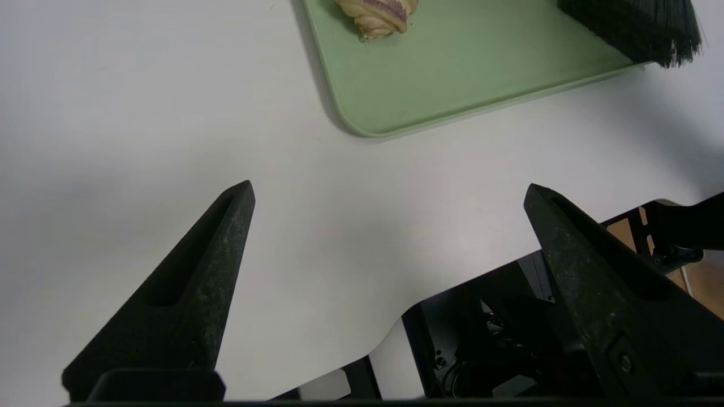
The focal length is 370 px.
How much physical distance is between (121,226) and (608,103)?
0.456m

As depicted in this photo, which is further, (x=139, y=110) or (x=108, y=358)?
(x=139, y=110)

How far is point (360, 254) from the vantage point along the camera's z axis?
294mm

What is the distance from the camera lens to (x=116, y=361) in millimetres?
64

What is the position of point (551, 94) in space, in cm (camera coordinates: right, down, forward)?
(18.6, -10.9, 35.5)

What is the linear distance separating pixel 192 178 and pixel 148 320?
0.207 meters

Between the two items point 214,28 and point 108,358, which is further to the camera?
point 214,28

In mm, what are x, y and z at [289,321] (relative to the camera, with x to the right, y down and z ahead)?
(-55, 89, 278)

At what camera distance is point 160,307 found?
7.4cm

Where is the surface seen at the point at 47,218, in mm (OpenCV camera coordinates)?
(-202, 8, 232)

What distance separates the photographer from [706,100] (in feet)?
1.376

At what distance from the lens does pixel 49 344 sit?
0.762 ft

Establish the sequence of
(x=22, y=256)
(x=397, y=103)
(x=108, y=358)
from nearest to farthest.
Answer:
1. (x=108, y=358)
2. (x=22, y=256)
3. (x=397, y=103)

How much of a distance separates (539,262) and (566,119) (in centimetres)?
22.2

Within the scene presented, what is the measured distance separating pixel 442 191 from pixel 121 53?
0.856ft

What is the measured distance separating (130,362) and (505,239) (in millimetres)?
323

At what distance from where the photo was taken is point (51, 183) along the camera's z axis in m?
0.233

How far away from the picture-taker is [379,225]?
11.79 inches

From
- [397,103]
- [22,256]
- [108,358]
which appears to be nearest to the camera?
[108,358]

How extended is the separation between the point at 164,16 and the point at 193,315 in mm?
256

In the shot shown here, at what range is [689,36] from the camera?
334 millimetres

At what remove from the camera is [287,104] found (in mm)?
278
